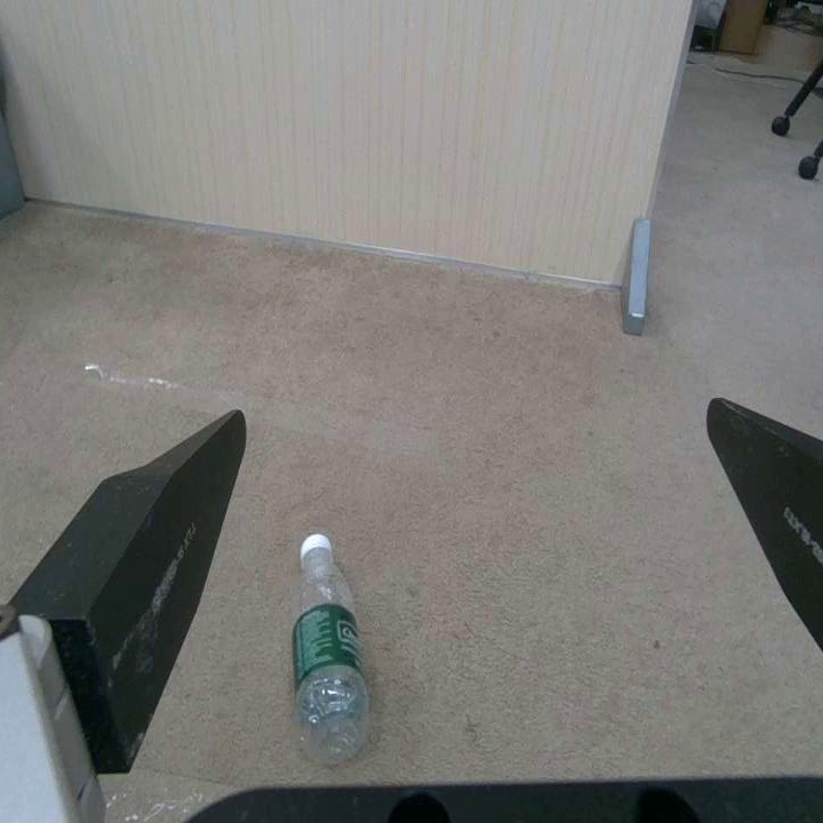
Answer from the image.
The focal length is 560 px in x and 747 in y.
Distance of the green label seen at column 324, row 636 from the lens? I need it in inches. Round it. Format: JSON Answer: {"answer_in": 19}
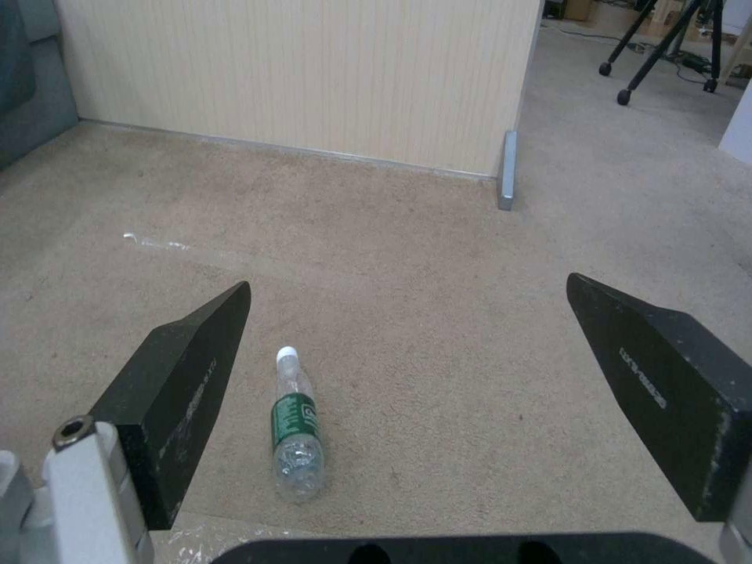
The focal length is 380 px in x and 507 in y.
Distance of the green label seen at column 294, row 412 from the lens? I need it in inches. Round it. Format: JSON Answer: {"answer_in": 19}
